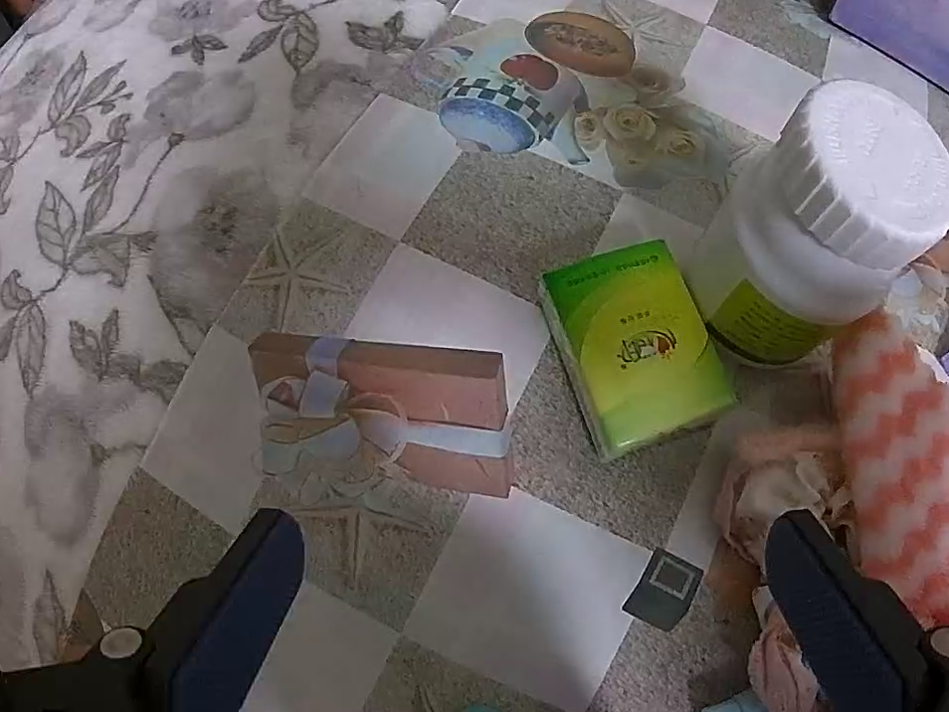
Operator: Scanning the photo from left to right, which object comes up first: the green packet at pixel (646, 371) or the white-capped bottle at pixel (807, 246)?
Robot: the green packet
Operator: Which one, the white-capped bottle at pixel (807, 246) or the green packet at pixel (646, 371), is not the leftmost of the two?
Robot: the white-capped bottle
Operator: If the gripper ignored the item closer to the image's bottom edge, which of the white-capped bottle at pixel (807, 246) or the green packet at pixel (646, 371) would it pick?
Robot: the white-capped bottle
